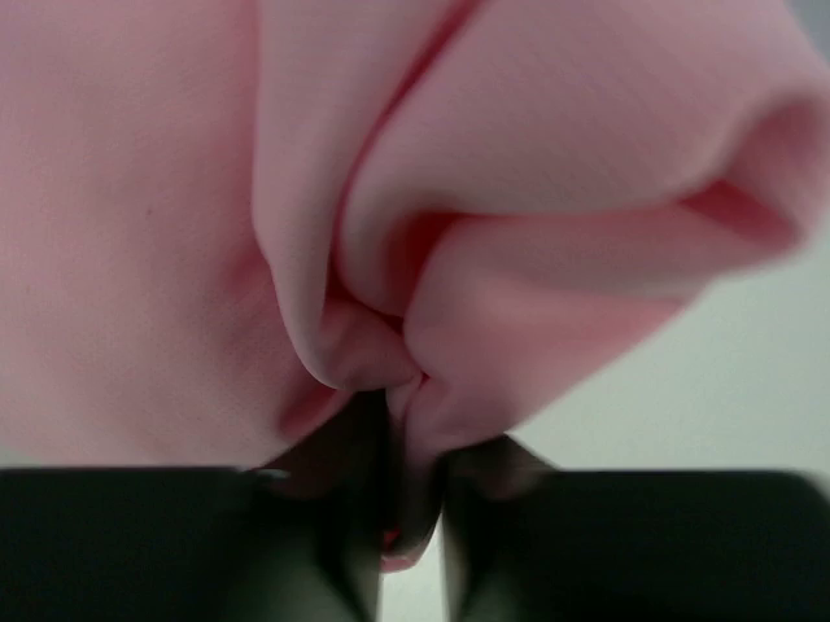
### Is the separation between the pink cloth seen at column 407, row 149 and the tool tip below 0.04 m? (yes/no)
No.

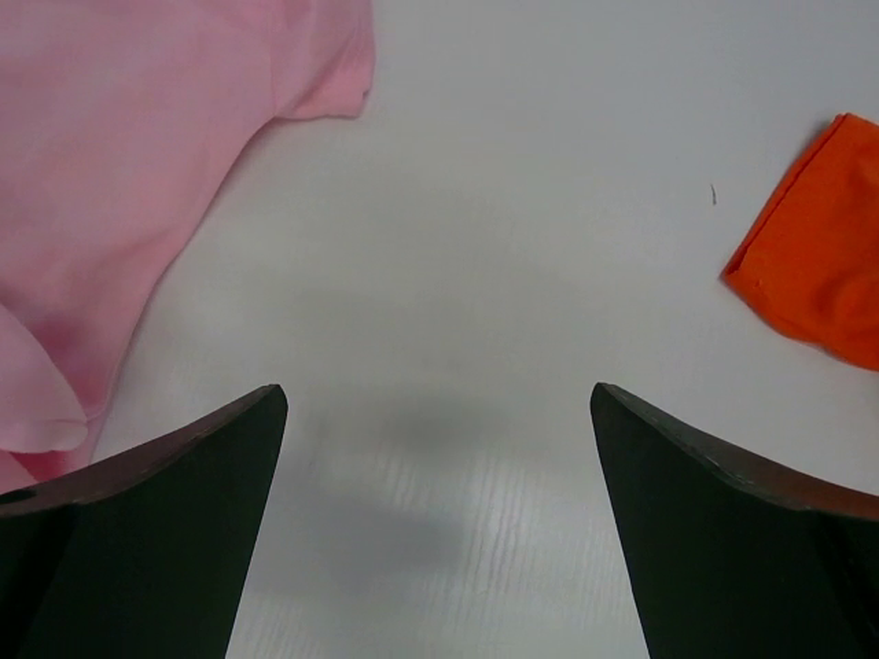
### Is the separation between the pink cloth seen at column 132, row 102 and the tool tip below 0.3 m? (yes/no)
Yes.

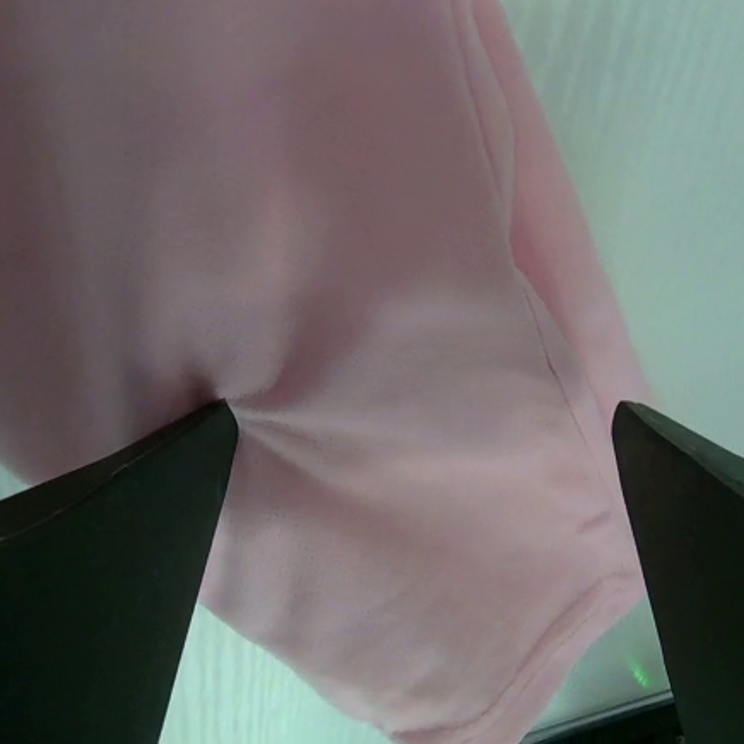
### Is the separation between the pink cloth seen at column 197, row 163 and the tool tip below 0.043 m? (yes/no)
No.

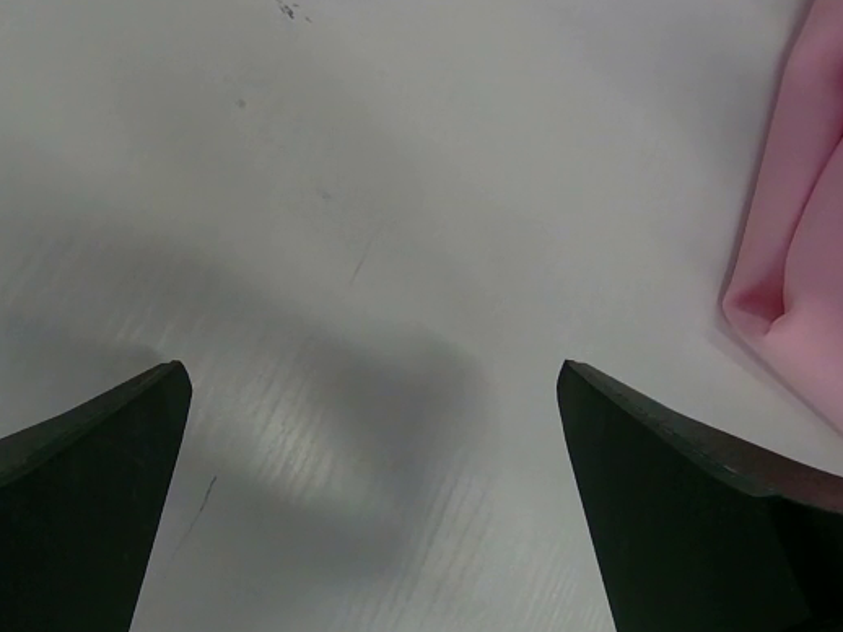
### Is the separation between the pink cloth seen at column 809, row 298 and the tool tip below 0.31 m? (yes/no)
Yes.

